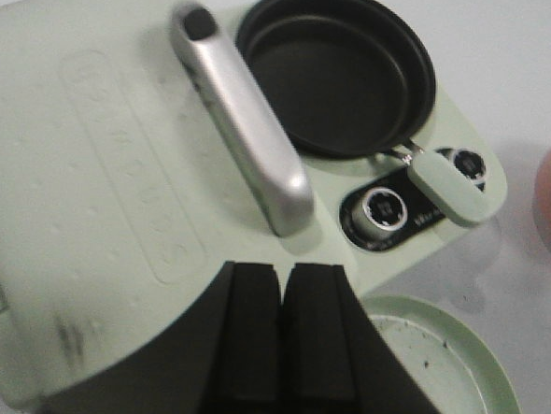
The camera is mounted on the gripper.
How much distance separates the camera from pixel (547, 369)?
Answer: 37.6 cm
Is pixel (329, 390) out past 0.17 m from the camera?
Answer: no
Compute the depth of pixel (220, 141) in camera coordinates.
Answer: 26.1 cm
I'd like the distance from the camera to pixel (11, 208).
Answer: 23.9 cm
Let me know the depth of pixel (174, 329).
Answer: 8.5 cm
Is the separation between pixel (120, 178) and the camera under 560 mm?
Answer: yes
